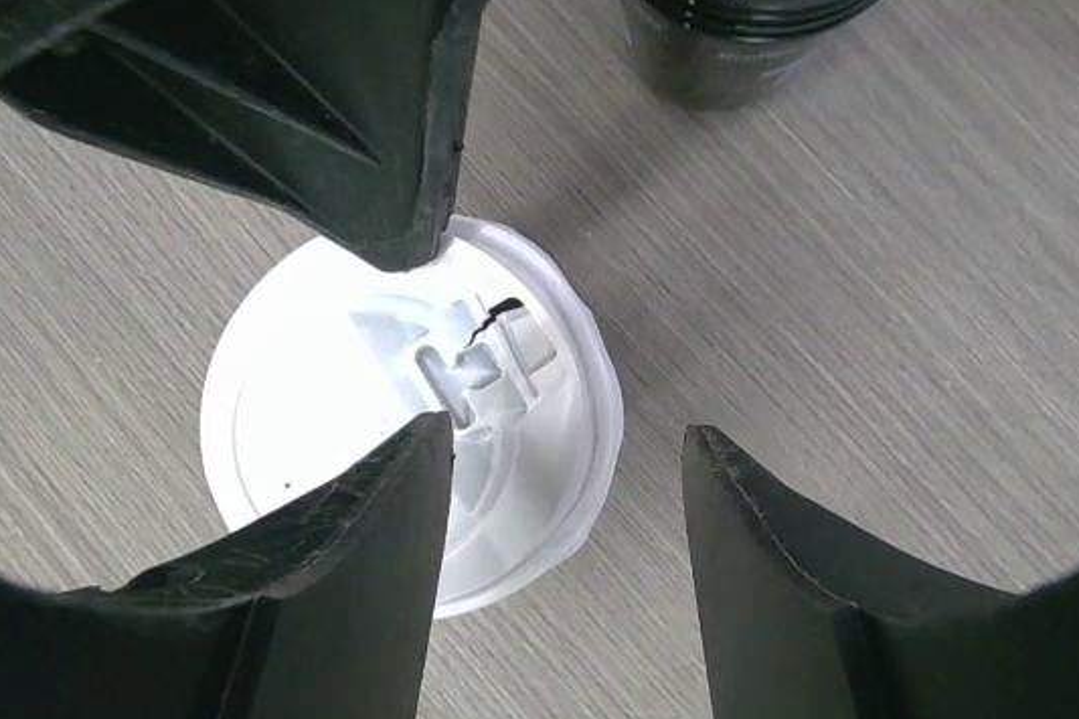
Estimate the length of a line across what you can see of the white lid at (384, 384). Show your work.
Physical span ≈ 8.7 cm
Endpoints: (231, 318), (608, 481)
Span in pixels = sqrt((608 - 231)^2 + (481 - 318)^2) = 411 px
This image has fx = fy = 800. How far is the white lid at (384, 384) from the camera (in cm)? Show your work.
Distance from the camera = focal length * physical span / span in pixels = 800 * 8.7 / 411 = 16.9 cm
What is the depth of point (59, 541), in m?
0.289
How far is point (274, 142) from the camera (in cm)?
12.6
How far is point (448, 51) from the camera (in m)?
0.101
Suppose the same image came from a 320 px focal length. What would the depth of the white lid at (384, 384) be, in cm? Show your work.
Distance from the camera = focal length * physical span / span in pixels = 320 * 8.7 / 411 = 6.8 cm
